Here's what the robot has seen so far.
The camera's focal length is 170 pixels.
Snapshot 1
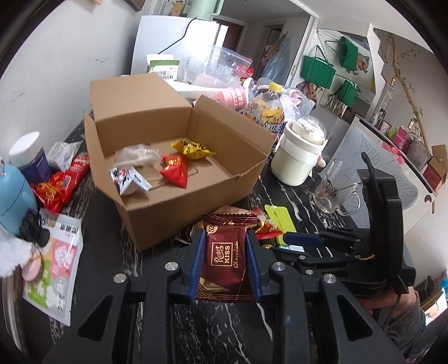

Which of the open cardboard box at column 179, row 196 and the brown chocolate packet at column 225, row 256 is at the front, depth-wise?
the brown chocolate packet
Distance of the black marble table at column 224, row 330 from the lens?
15.0 centimeters
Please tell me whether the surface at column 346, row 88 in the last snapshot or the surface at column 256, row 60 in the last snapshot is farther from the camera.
the surface at column 256, row 60 in the last snapshot
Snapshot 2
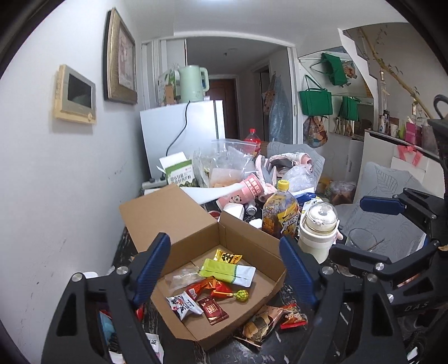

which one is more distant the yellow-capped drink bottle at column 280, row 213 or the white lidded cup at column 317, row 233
the yellow-capped drink bottle
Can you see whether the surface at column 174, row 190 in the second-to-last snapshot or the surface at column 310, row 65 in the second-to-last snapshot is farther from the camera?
the surface at column 310, row 65 in the second-to-last snapshot
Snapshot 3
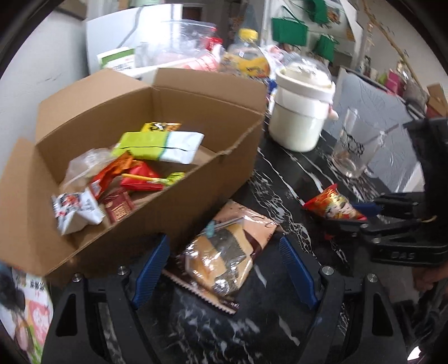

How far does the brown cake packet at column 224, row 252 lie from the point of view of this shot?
13.4 centimeters
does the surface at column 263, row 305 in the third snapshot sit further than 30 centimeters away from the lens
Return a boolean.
false
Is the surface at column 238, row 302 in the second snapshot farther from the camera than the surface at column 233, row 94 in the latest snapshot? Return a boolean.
true
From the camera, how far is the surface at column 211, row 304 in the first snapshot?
17.2 centimeters
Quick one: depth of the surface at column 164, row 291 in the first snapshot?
6.0 centimeters
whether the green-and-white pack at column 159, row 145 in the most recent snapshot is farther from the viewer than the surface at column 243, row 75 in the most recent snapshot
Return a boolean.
false
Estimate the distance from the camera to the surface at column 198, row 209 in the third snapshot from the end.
21.8 centimeters
